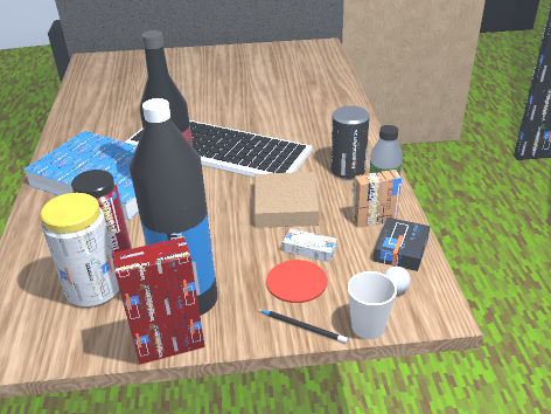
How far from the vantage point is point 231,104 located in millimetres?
1405

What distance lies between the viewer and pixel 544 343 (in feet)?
5.845

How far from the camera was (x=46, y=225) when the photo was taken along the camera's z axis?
0.813 m

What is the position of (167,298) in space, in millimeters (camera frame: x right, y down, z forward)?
(-133, 114, 751)

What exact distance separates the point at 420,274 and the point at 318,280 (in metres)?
0.159

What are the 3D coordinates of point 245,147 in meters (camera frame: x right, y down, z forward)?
(-0.059, -0.115, 1.215)

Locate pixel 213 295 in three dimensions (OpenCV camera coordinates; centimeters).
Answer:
(-9.0, 12.7, 87.5)

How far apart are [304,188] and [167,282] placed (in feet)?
1.299

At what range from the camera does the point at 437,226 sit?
7.396 ft

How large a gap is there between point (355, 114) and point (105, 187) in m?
0.456

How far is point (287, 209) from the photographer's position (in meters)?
1.019

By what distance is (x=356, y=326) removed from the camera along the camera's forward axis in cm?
81.8

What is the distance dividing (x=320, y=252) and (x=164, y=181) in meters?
0.315

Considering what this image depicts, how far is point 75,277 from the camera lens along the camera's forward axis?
0.852 meters

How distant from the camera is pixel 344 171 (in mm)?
1129

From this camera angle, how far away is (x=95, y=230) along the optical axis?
0.827 m
